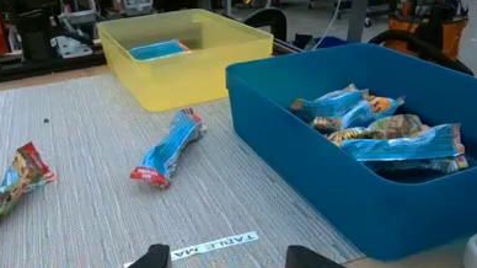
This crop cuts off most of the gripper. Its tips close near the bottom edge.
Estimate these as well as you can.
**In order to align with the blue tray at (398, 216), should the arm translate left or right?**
right

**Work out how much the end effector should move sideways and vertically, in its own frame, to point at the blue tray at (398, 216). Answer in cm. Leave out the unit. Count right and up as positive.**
[11.4, -4.1]

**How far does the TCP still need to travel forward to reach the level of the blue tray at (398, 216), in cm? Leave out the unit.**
12.3

